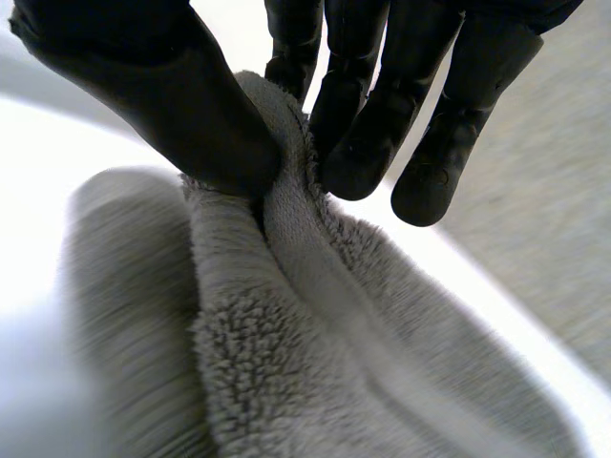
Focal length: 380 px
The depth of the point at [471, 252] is 63 cm.
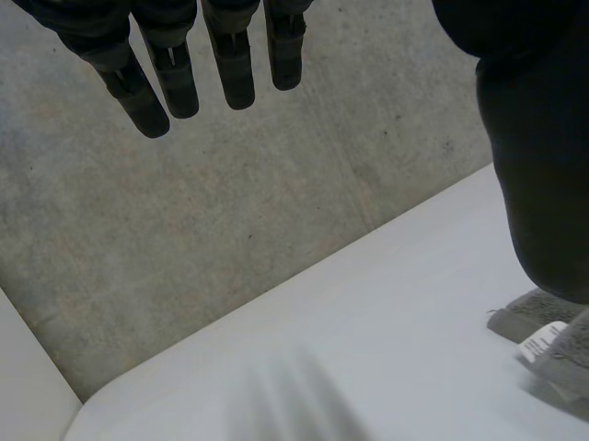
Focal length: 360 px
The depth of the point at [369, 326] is 38 cm.
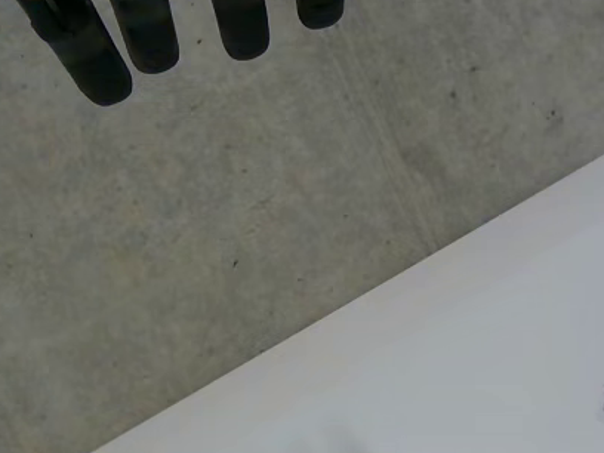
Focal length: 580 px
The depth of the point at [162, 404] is 61 cm.
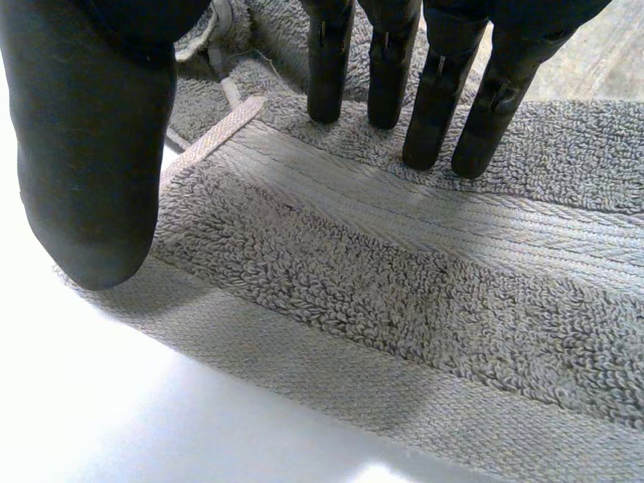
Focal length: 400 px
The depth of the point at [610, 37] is 51 cm.
